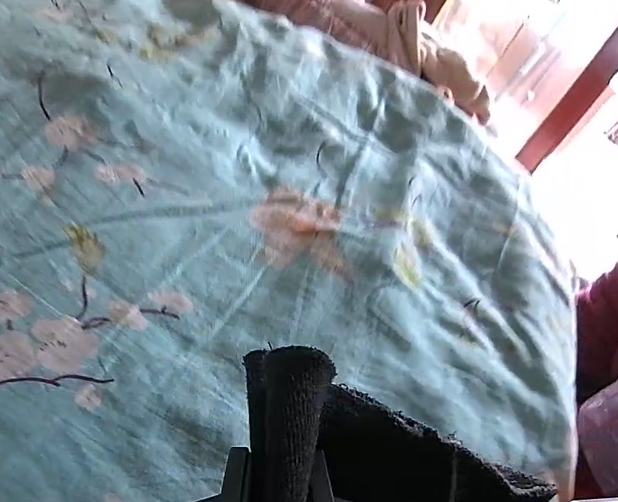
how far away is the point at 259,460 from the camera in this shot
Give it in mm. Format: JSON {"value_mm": 105}
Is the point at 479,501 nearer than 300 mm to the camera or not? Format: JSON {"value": true}
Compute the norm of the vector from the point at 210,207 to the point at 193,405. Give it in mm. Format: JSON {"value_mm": 112}
